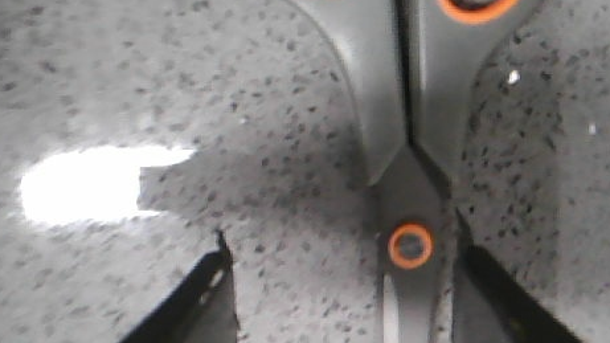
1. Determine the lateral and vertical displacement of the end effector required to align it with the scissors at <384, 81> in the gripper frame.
0.9 centimetres to the right and 2.6 centimetres up
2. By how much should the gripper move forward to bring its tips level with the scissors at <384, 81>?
around 4.6 centimetres
